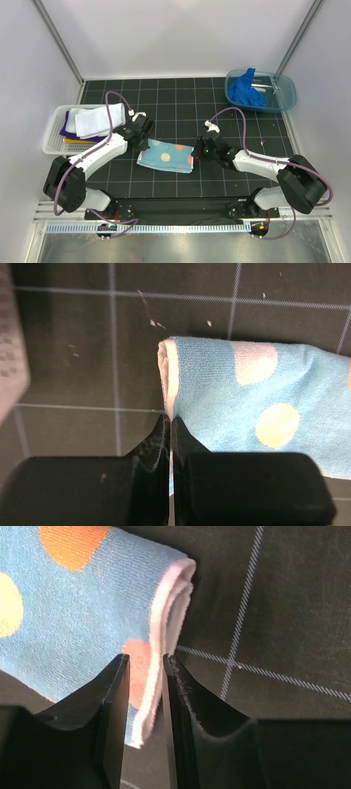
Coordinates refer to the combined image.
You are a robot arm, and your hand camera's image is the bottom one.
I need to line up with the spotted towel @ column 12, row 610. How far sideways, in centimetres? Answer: 9 left
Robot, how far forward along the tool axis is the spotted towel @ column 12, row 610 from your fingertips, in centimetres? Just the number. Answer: 6
